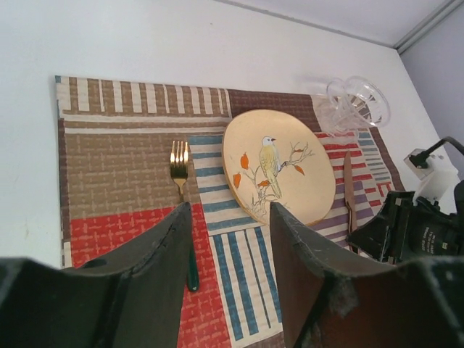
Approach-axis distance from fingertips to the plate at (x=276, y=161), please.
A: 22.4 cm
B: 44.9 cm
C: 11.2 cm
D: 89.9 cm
A: 22.4 cm
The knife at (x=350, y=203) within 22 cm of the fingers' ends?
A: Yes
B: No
B: No
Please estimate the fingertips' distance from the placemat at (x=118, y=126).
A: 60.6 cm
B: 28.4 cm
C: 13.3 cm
B: 28.4 cm
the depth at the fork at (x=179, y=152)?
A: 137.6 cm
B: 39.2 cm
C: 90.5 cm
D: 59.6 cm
B: 39.2 cm
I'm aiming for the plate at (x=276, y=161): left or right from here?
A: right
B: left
A: right
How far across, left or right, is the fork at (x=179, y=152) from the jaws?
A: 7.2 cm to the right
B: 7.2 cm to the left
B: 7.2 cm to the left
